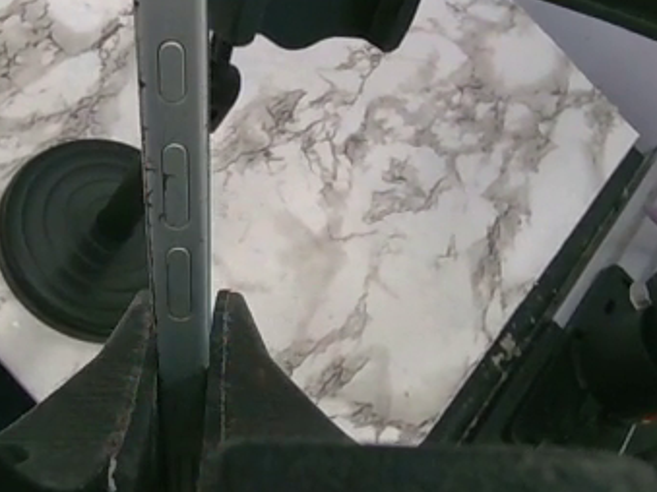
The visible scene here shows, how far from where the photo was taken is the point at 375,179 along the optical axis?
20.49 inches

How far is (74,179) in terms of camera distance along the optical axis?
1.249 ft

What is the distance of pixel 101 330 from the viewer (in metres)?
0.36

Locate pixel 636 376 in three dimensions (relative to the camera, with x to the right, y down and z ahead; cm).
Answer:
(18.8, 8.0, 49.8)

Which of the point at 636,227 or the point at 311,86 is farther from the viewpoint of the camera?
the point at 636,227

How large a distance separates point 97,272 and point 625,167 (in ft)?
1.63

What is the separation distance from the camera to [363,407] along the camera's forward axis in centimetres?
43.9

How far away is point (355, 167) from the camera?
516mm

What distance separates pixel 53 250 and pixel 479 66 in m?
0.41

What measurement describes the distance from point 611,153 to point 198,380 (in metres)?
0.65

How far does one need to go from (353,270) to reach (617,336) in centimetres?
17.6

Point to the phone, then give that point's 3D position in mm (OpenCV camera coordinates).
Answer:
[165,31], at (-17, -22, 75)

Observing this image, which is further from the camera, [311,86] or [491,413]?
[311,86]

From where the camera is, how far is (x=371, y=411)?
0.44m

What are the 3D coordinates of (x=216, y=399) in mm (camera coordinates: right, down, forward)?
(-14, 18, 91)

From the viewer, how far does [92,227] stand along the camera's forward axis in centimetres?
37.5

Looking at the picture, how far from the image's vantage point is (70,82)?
0.42 metres

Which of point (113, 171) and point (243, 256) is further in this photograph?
point (243, 256)
